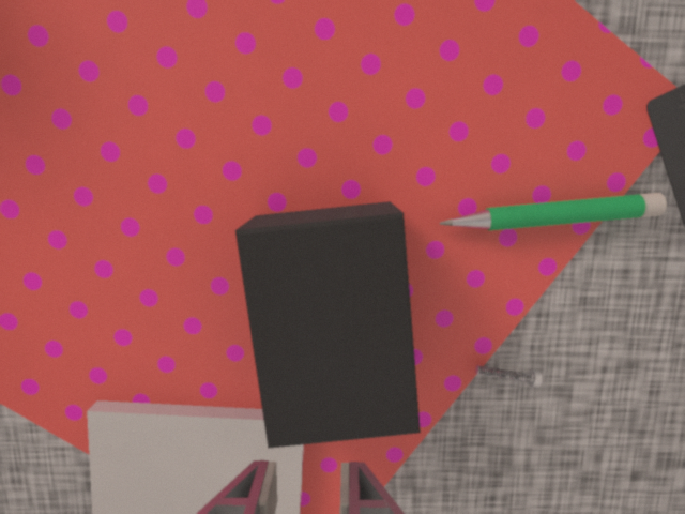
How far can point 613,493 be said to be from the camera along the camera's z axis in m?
0.232

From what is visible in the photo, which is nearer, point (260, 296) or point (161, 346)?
point (260, 296)

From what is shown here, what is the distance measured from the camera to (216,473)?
215mm

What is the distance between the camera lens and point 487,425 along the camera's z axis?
224mm

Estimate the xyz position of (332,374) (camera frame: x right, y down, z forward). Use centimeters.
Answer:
(-0.4, 4.1, 16.8)

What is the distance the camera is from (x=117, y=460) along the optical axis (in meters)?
0.213

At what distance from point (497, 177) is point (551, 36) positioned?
0.188 ft

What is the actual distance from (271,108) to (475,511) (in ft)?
0.693

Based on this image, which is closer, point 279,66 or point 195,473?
point 279,66

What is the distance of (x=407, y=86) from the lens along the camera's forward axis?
0.190m

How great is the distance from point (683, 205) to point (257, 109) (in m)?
0.182

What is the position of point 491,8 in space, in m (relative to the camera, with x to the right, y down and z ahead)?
(0.058, -0.097, 0.185)

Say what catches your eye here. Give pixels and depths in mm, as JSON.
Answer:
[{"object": "pen", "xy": [563, 212], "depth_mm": 192}, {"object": "block", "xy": [331, 323], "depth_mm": 164}, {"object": "bolt", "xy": [529, 377], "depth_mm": 211}, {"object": "tile", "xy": [179, 456], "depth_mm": 213}]

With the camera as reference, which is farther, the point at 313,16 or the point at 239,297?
the point at 239,297

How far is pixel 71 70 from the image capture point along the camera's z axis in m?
0.187

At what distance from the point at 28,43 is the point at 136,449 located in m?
0.174

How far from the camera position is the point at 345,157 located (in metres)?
0.196

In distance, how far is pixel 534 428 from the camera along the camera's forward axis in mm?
224
